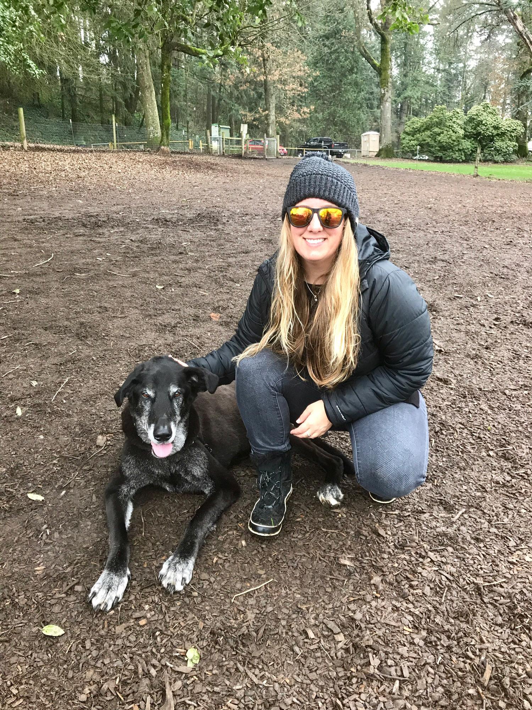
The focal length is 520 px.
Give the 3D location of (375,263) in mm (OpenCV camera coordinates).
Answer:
(564, -472, 2711)

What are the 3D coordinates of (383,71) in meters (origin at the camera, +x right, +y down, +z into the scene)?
(7.80, -18.71, 34.66)

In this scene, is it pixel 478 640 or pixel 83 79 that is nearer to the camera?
pixel 478 640

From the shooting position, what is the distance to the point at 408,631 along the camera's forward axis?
2.37m

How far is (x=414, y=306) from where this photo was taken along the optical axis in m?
2.64

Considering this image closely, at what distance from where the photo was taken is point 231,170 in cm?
2245

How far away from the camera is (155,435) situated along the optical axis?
111 inches

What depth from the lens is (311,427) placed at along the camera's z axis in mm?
2797

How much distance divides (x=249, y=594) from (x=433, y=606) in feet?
2.90

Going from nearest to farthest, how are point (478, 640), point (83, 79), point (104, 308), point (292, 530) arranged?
point (478, 640), point (292, 530), point (104, 308), point (83, 79)

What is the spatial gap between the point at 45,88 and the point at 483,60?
34.8 meters

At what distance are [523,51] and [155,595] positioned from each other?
1671 inches

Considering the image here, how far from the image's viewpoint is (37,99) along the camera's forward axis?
37.6 metres

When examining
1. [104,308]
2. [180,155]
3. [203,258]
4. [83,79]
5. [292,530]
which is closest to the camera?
[292,530]

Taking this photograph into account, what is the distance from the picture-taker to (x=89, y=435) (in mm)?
3850

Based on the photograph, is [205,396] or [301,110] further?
[301,110]

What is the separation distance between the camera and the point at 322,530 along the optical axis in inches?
118

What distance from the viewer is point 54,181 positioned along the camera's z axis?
14.2 meters

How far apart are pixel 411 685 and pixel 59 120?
37.5 meters

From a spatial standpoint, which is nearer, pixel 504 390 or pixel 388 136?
pixel 504 390

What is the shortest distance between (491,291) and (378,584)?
5.34m

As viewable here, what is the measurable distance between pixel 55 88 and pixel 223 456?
38687mm

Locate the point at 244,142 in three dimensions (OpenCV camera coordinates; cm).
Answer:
(-142, -1407, 3478)
